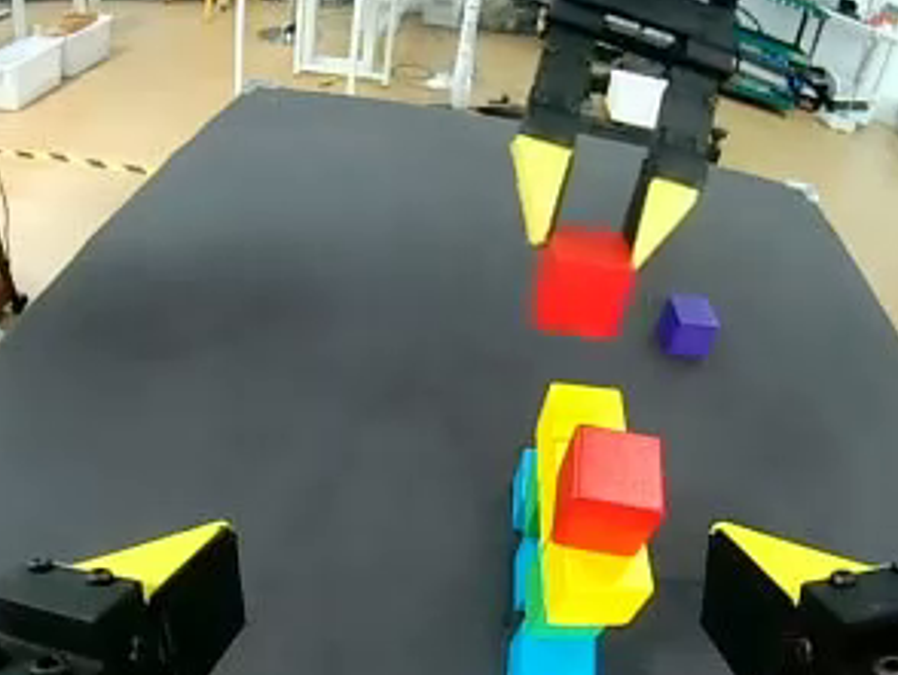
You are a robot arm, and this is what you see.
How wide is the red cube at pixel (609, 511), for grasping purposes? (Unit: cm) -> 3
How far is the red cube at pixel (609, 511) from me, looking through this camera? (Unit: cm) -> 19
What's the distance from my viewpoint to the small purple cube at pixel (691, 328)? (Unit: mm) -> 420
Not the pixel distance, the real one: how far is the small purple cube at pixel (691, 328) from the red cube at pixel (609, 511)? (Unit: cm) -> 25
